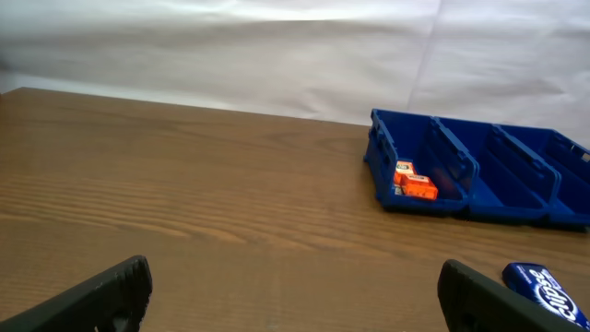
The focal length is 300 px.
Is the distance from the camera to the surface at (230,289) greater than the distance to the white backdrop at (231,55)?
No

